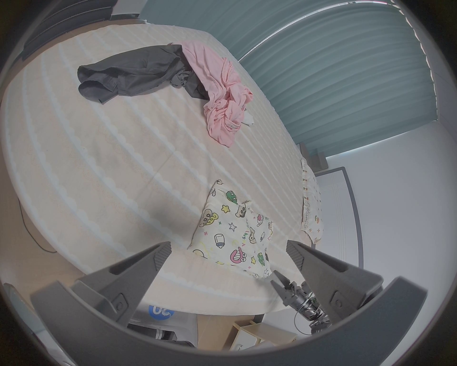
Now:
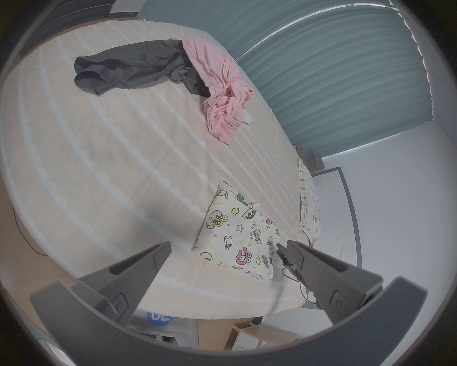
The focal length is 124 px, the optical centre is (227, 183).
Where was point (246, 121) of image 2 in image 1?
[248, 123]
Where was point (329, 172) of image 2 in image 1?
[333, 172]
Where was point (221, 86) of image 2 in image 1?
[220, 90]
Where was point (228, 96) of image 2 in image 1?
[228, 99]
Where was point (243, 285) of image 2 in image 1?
[240, 283]
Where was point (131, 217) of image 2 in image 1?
[135, 217]
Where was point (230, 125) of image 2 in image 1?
[229, 128]
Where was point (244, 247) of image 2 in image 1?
[239, 247]
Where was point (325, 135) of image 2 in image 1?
[329, 134]
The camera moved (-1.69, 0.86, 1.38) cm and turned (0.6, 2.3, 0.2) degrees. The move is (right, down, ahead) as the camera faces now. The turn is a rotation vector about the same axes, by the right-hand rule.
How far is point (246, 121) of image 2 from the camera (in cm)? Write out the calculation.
Match in image 1: (248, 123)
Lens distortion: small
Without the rotation = (248, 123) rotated by (-0.6, -2.3, -0.2) degrees = (243, 125)
Parallax in y = 125 - 121 = 4 px, too small to triangulate
Depth: about 54.4 cm
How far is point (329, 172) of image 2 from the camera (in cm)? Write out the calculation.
Match in image 1: (333, 172)
Lens distortion: too large to triangulate
Depth: about 127.9 cm
